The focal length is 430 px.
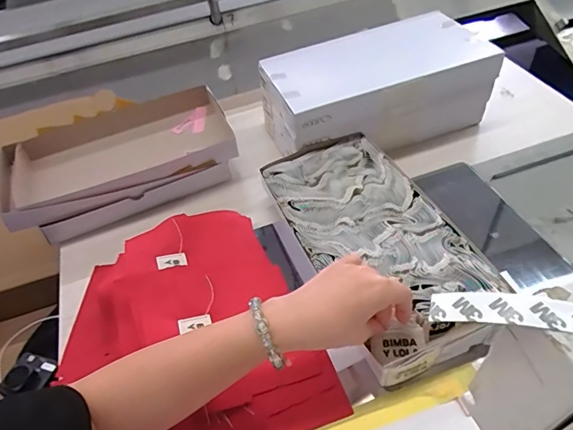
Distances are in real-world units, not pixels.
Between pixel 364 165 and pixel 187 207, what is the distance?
0.878ft

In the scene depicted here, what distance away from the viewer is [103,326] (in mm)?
475

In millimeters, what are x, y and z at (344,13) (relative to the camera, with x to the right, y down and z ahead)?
(148, -520, 1126)

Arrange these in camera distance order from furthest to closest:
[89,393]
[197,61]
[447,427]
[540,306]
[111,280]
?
1. [197,61]
2. [111,280]
3. [447,427]
4. [89,393]
5. [540,306]

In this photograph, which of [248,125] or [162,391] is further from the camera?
[248,125]

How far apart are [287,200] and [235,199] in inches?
4.23

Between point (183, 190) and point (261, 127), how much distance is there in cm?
19.8

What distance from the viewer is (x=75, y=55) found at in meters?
1.001

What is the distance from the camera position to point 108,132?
0.678 m

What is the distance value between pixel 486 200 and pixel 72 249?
1.849ft

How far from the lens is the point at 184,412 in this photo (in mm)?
354

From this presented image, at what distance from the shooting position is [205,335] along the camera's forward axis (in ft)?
1.186

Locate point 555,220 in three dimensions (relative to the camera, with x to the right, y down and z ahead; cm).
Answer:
(32.5, 0.7, 54.7)

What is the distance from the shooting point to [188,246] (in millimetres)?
529

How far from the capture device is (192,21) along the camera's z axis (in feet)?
3.503

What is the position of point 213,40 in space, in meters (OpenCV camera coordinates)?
(-0.185, -0.441, 1.077)

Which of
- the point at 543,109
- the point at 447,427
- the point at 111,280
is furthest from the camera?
the point at 543,109

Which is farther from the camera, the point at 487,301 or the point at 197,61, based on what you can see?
the point at 197,61

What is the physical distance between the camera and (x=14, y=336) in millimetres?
742

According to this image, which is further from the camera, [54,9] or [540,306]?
[54,9]

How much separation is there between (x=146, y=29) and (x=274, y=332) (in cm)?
94.7

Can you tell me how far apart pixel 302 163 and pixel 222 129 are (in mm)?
146

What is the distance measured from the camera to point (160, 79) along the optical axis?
3.403 ft
